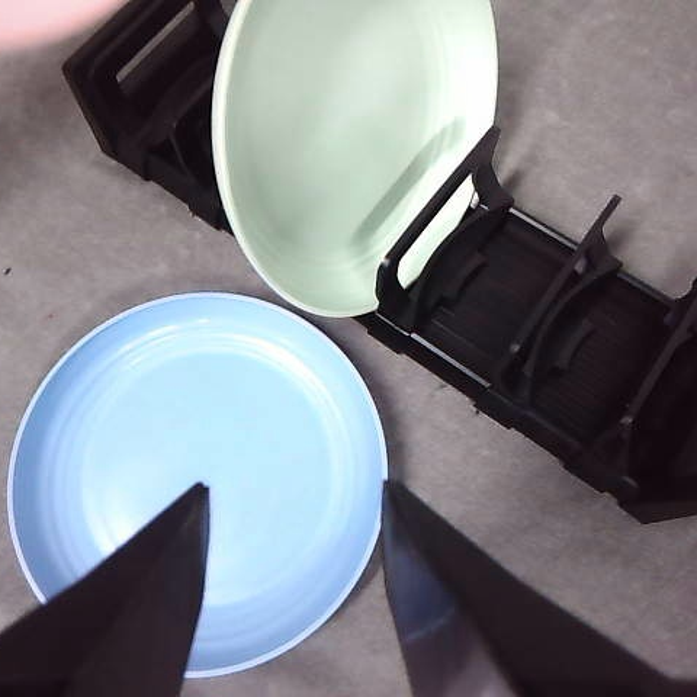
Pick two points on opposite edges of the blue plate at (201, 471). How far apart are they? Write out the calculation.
Physical span ≈ 19.9 cm
Edge pixels: (36, 389), (368, 561)
Span in pixels = √((368 - 36)² + (561 - 389)²) = 374 px
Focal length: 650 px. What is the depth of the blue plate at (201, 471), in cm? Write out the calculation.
Distance = focal length × physical span / span in pixels = 650 × 19.9 / 374 = 34.6 cm
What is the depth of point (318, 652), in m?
0.337
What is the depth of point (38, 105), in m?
0.454
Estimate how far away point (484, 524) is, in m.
0.356
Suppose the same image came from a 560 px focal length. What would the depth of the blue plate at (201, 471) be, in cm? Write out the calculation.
Distance = focal length × physical span / span in pixels = 560 × 19.9 / 374 = 29.8 cm
